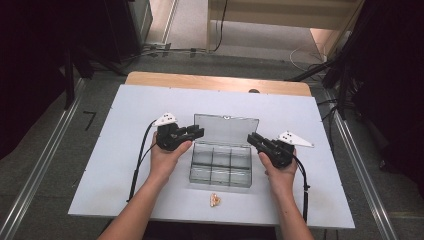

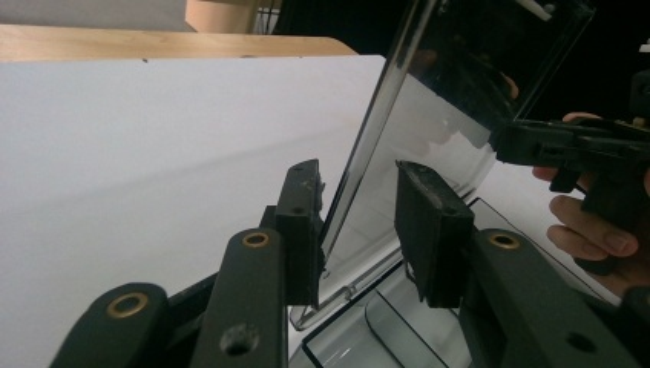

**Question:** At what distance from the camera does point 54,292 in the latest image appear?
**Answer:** 5.4 inches.

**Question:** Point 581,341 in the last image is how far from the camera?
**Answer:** 1.8 inches.

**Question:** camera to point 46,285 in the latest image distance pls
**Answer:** 5.5 inches.

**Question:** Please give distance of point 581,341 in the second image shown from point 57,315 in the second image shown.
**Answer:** 6.7 inches.

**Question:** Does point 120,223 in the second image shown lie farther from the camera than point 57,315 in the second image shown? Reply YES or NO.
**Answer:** YES.

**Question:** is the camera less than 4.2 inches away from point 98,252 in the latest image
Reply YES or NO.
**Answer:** NO.

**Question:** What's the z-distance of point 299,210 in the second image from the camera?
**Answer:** 3.0 inches.

